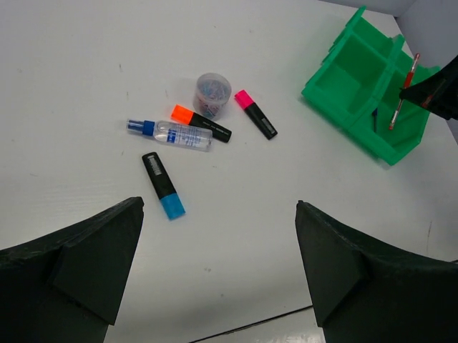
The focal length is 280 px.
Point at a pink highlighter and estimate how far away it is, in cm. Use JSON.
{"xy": [244, 99], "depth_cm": 51.2}
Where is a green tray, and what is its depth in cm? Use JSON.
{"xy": [360, 78], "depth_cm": 64.2}
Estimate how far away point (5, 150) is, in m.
0.365
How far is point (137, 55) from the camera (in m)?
0.486
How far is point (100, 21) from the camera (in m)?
0.487
